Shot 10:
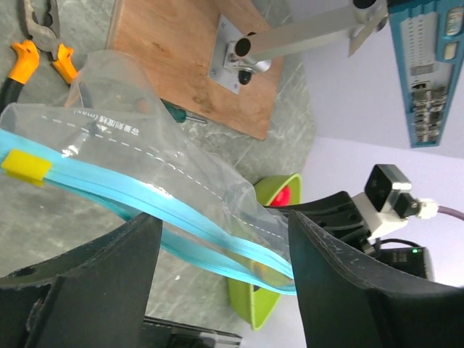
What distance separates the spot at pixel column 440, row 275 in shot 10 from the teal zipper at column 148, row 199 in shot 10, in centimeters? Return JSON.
{"estimate_cm": 90.8}
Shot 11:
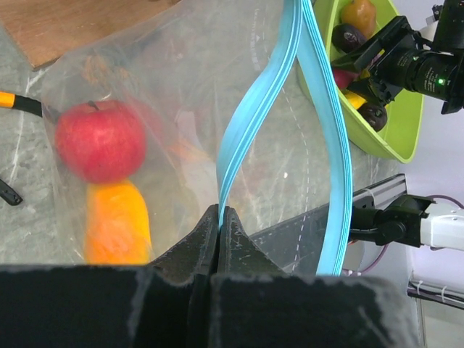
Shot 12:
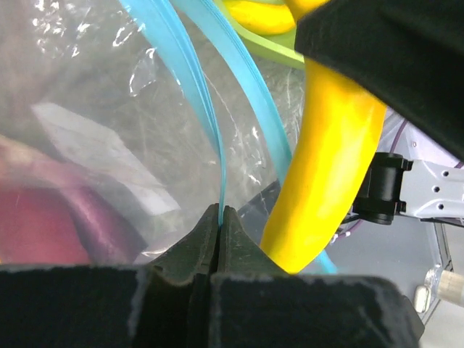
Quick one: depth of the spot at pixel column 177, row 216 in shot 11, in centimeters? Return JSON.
{"estimate_cm": 38.6}
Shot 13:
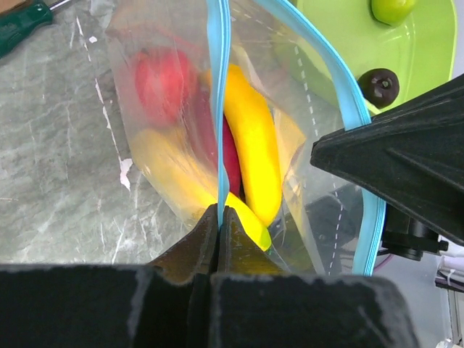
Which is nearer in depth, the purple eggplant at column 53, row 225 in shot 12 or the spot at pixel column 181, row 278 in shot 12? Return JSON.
{"estimate": "spot at pixel column 181, row 278 in shot 12"}
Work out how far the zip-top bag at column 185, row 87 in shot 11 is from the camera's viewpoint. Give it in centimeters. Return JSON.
{"estimate_cm": 39.8}
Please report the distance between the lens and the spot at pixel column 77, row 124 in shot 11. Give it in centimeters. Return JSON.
{"estimate_cm": 26.1}
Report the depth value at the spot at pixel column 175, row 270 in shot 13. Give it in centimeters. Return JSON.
{"estimate_cm": 7.5}
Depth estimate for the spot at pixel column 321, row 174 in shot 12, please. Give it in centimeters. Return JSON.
{"estimate_cm": 13.3}
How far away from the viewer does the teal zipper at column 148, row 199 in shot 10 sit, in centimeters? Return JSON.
{"estimate_cm": 13.3}
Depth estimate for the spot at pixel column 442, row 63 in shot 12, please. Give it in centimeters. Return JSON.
{"estimate_cm": 8.1}
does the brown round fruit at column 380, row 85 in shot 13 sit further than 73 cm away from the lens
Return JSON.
{"estimate": false}
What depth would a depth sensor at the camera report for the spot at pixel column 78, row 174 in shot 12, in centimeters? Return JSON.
{"estimate_cm": 29.7}
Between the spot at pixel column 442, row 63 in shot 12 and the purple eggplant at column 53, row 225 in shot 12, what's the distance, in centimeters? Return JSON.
{"estimate_cm": 29.4}
